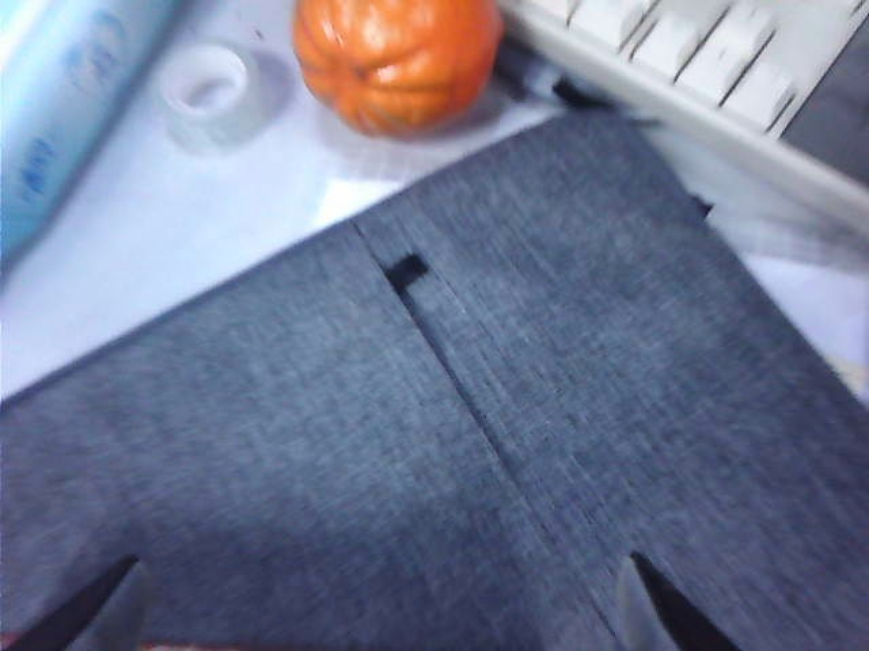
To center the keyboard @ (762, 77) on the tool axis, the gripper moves 11.9 centimeters to the right and 4.1 centimeters up.
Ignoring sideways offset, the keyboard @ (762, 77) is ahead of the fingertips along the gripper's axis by 17.4 centimeters.
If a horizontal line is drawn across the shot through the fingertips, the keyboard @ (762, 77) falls above it.
